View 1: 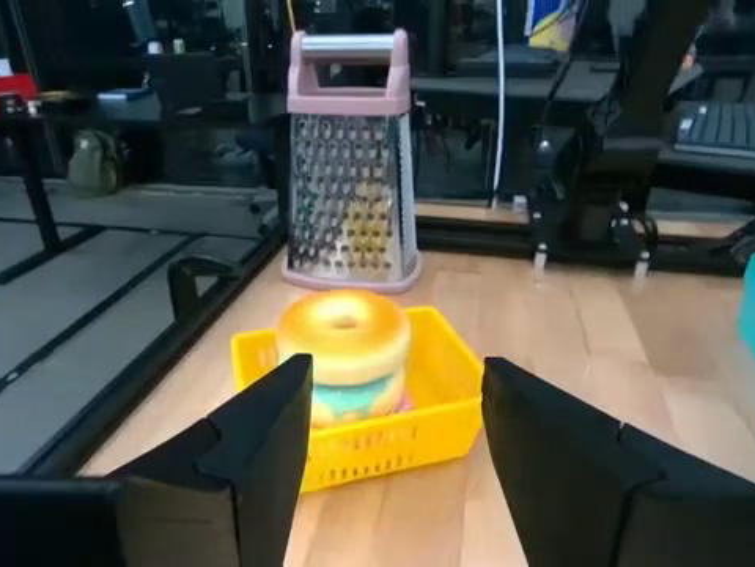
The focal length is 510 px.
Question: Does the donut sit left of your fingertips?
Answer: Yes

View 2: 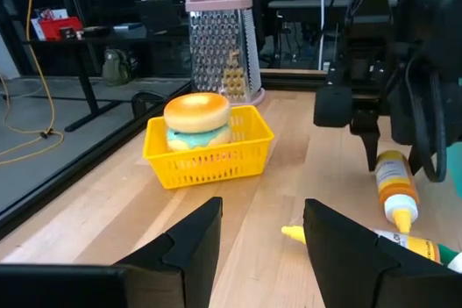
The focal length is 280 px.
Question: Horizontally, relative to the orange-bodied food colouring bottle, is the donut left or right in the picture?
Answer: Left

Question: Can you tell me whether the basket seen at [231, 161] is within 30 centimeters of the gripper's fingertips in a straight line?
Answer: Yes

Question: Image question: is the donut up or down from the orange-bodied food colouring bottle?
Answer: Up

